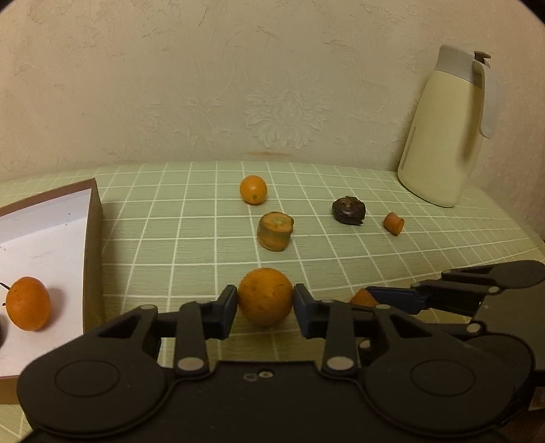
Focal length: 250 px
A scan reads the image's pixels row by row starting from the bottom. Which does it reach first, the small orange fruit at (252, 188) or the round orange fruit at (265, 289)?
Options: the small orange fruit | the round orange fruit
the round orange fruit
Suppose I flip the picture like a mirror. Where does the tall cream jug land relative to the small orange fruit at (252, 188): right or left?
Options: right | left
left
Does a tool sliding straight from the round orange fruit at (265, 289) to the tall cream jug move toward the image's left edge?
Options: yes | no
no
